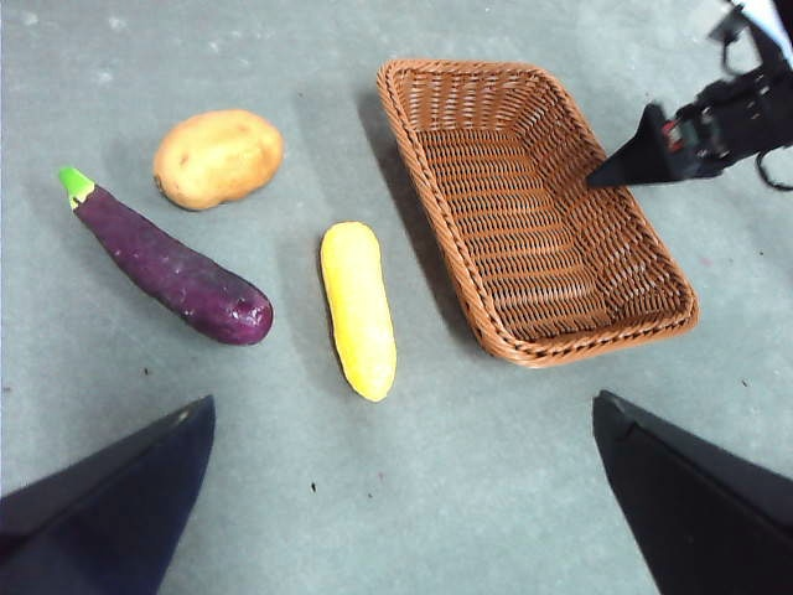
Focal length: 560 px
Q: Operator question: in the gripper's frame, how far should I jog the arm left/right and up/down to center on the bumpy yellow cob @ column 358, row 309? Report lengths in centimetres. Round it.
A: Left: 3 centimetres and down: 7 centimetres
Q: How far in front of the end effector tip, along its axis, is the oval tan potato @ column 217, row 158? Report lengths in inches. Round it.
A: 11 inches
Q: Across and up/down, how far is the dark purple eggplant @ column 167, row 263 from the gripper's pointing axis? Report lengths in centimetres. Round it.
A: Left: 15 centimetres and down: 3 centimetres
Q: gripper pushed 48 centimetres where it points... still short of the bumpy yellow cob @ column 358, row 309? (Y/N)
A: N
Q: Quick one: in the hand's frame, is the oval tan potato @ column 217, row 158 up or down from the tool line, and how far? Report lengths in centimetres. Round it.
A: Up: 3 centimetres
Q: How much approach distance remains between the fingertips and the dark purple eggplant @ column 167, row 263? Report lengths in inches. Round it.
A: 9 inches
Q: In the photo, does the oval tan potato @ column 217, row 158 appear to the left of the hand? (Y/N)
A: Y
